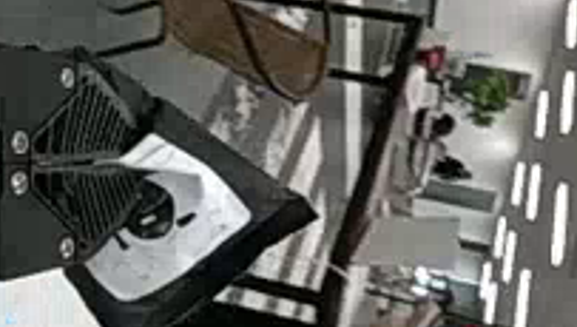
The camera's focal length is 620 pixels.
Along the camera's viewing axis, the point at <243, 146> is 3.45 m out.
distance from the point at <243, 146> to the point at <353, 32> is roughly 2.70 m
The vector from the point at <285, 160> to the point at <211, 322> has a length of 2.54 m.
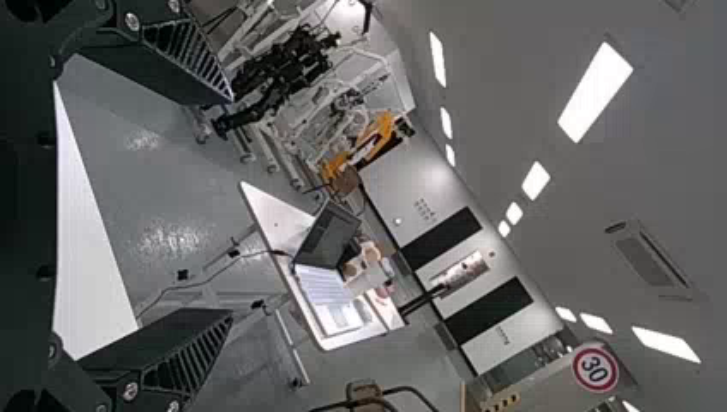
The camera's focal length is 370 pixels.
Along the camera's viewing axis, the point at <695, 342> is 3.70 m out.
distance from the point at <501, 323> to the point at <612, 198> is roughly 5.97 m
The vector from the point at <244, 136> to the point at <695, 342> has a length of 4.94 m.
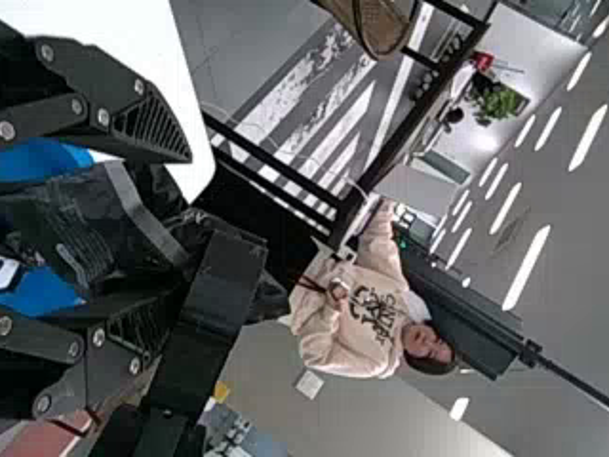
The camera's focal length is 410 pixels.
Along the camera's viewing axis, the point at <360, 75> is 3.92 m out.
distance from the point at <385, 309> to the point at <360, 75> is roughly 2.91 m
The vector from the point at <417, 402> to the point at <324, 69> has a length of 2.35 m.
